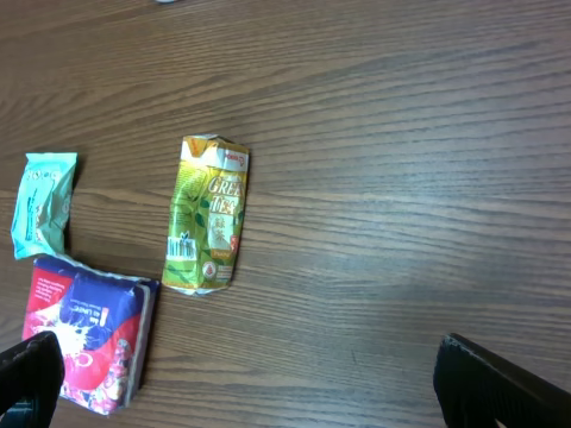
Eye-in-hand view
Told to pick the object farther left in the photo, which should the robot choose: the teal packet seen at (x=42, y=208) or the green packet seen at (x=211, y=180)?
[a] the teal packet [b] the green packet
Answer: [a] the teal packet
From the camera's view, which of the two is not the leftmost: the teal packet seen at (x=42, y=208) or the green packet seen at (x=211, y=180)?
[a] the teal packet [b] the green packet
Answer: [b] the green packet
